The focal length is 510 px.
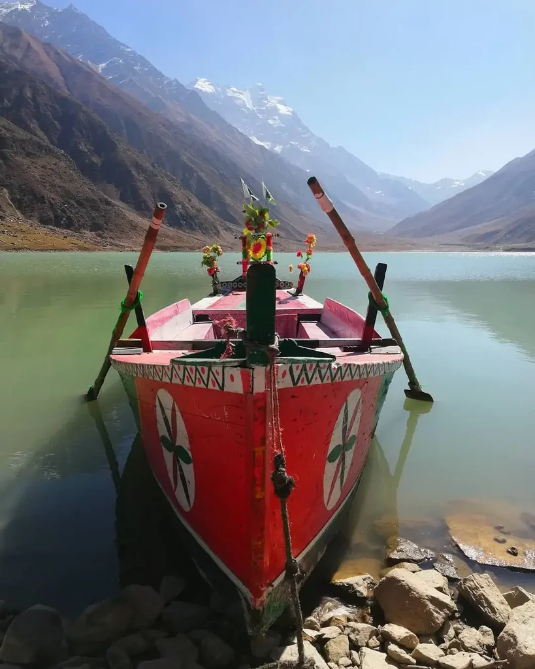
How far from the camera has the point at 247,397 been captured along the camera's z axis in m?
3.76

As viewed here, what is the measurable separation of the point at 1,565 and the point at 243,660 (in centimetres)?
264

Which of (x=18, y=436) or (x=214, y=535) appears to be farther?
(x=18, y=436)

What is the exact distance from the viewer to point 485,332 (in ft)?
57.8

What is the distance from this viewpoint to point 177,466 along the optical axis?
16.0 feet

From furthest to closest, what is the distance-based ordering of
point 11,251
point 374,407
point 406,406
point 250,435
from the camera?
point 11,251
point 406,406
point 374,407
point 250,435

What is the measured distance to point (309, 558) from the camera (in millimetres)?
4645

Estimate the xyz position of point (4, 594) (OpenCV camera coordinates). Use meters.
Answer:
(-2.38, 2.35, 4.62)

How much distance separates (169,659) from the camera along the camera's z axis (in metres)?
3.72

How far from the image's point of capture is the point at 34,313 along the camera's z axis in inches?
793

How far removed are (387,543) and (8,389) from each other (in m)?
8.34

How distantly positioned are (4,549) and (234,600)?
8.51 ft

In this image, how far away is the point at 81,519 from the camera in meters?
5.89

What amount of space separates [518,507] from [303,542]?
3382 millimetres

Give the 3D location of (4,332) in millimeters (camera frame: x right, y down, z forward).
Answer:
(-8404, -52, 16297)

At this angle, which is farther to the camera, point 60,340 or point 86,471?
point 60,340

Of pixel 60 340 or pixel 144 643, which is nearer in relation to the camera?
pixel 144 643

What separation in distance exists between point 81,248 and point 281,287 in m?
66.9

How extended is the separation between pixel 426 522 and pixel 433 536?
0.32 meters

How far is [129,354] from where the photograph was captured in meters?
5.92

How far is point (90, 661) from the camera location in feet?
12.4

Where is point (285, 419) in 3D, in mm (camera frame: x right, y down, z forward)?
(142, 657, 3967)

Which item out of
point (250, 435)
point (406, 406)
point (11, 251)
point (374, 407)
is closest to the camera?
point (250, 435)
